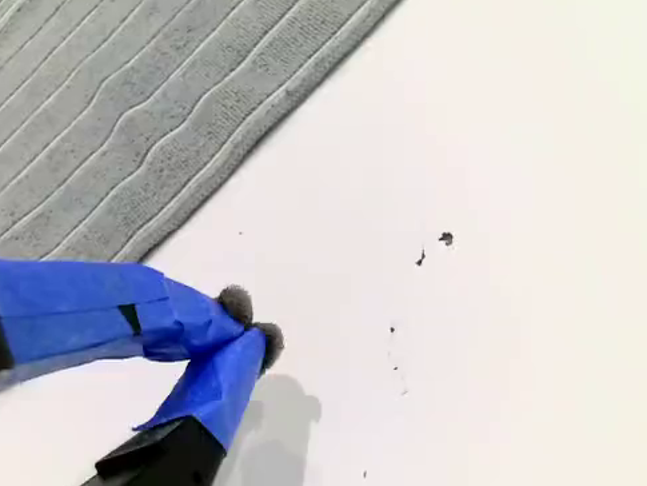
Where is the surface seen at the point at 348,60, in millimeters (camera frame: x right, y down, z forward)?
(8, -58, 196)

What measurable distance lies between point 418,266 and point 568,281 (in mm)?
36

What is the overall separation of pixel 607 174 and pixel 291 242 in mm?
84

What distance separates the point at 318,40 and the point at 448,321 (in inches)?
4.19

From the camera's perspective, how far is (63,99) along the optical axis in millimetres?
235

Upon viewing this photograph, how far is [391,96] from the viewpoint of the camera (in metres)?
0.184

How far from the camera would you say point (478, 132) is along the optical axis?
0.168m

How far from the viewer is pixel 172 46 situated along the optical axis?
22.7 cm

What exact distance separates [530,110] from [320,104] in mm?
63

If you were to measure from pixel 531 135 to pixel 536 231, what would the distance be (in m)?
0.028

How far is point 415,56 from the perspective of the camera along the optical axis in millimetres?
186

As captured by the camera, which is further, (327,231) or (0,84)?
(0,84)

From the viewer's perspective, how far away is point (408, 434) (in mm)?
142

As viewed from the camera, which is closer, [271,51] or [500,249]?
[500,249]

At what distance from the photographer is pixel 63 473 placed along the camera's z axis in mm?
173

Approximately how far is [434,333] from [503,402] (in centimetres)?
2.3

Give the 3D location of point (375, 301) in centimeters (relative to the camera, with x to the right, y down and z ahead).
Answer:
(1.4, 1.5, 15.8)

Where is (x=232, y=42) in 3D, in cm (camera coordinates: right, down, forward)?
(-3.2, -7.1, 21.8)

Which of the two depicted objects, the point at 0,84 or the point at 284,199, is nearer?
the point at 284,199

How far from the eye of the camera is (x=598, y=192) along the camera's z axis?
0.491 feet

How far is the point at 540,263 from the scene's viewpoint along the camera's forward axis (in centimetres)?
14.8
